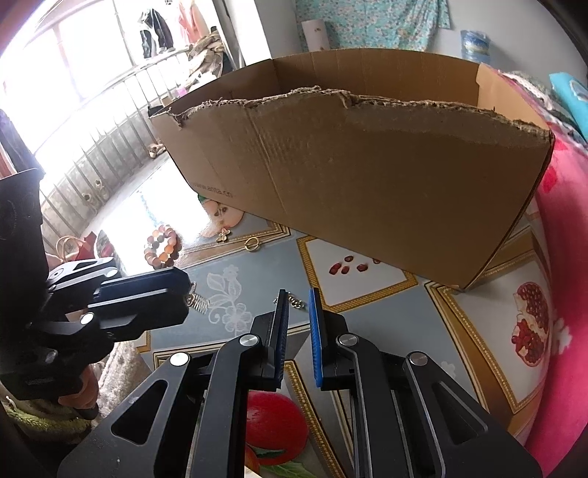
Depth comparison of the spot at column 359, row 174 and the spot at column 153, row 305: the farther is the spot at column 359, row 174.
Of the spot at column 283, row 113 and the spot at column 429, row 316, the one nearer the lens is the spot at column 283, row 113.
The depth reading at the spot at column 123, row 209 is 314 millimetres.
